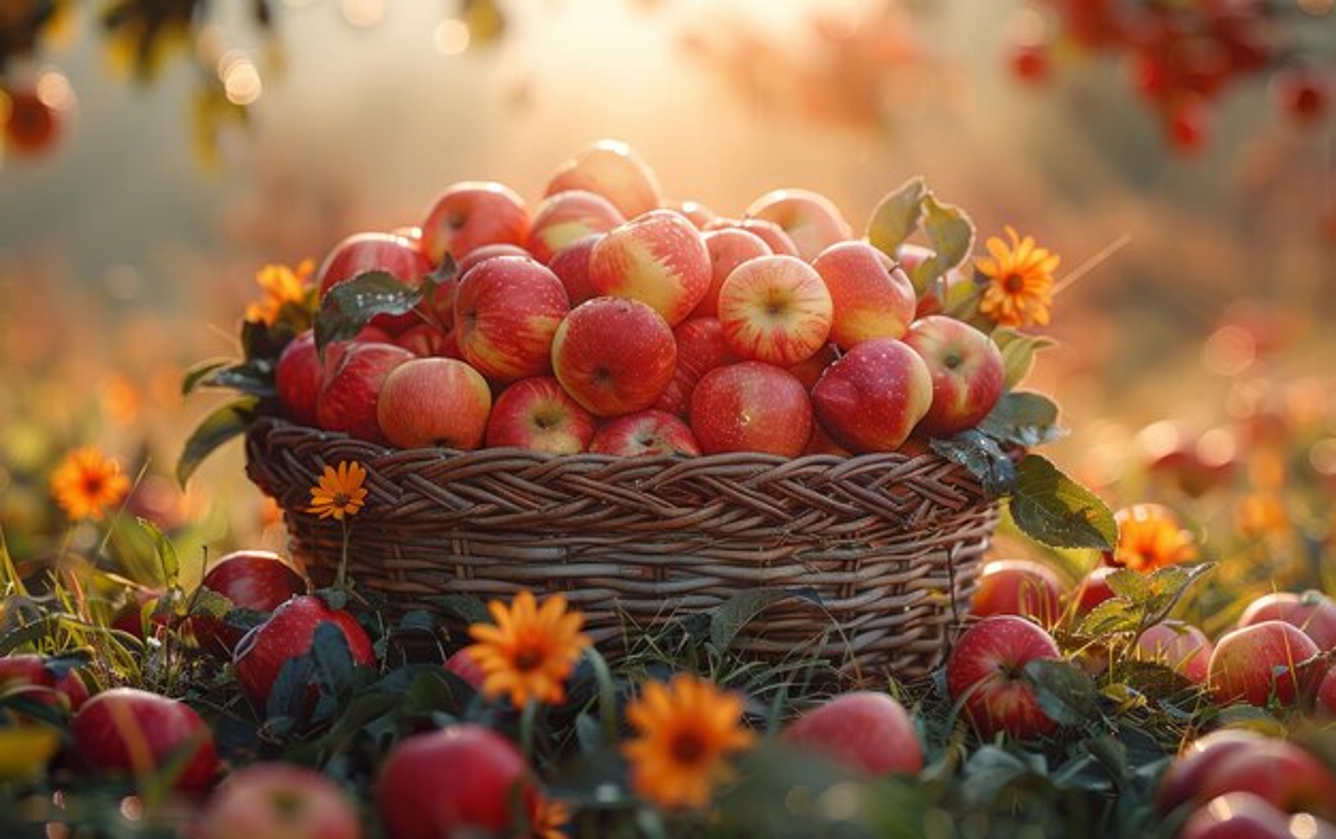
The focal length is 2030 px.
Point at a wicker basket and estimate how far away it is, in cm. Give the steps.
Location: (656, 534)
Edge pixels: (252, 477), (976, 566)
Span in the image = √((976 − 252)² + (566 − 477)²) = 729 px
True span ≈ 42.9 cm
Distance from the camera = focal length × true span ÷ span in the image = 2030 × 42.9 ÷ 729 = 119.5 cm
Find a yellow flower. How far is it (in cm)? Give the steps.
Location: (684, 741)
Edge pixels: (660, 805), (707, 682)
Span in the image = √((707 − 660)² + (805 − 682)²) = 132 px
True span ≈ 6.0 cm
Distance from the camera = focal length × true span ÷ span in the image = 2030 × 6.0 ÷ 132 = 92.3 cm
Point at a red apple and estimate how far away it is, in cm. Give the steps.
Location: (144, 737)
Edge pixels: (75, 718), (216, 758)
Span in the image = √((216 − 75)² + (758 − 718)²) = 147 px
True span ≈ 7.5 cm
Distance from the camera = focal length × true span ÷ span in the image = 2030 × 7.5 ÷ 147 = 103.6 cm
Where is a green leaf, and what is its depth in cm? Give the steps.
Location: (361, 306)
Edge pixels: (316, 327), (421, 289)
Span in the image = √((421 − 316)² + (327 − 289)²) = 112 px
True span ≈ 6.8 cm
Distance from the camera = focal length × true span ÷ span in the image = 2030 × 6.8 ÷ 112 = 123.2 cm
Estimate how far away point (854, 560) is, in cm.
121.4
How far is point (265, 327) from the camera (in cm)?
139.2
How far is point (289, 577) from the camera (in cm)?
131.4
